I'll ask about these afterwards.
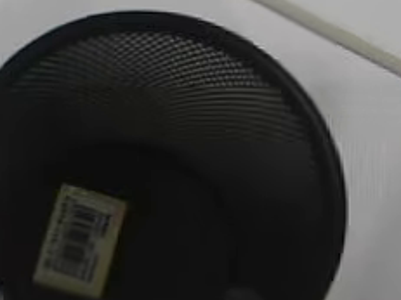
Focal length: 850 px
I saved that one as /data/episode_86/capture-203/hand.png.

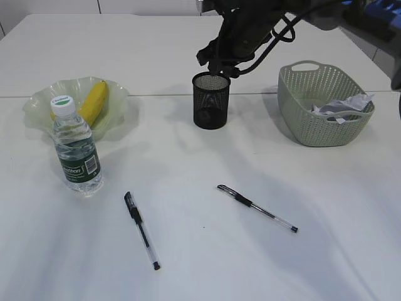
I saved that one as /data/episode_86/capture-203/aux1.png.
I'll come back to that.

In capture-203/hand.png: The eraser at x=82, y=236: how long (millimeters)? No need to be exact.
32 mm.
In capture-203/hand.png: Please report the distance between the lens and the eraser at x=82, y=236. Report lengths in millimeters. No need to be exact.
264 mm.
